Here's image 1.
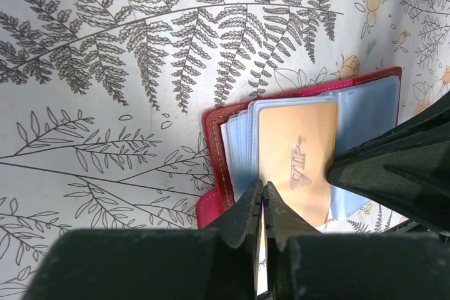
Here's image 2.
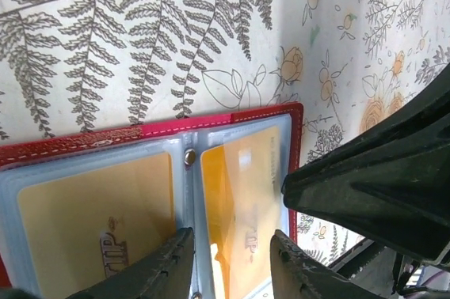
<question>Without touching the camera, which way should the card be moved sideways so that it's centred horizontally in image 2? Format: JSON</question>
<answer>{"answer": "right"}</answer>
